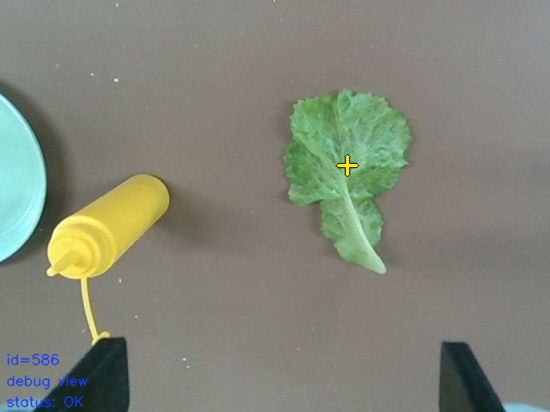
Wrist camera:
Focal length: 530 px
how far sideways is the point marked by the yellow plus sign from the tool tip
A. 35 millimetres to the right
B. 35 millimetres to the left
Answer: A
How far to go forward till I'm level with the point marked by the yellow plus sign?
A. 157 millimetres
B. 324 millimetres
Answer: B
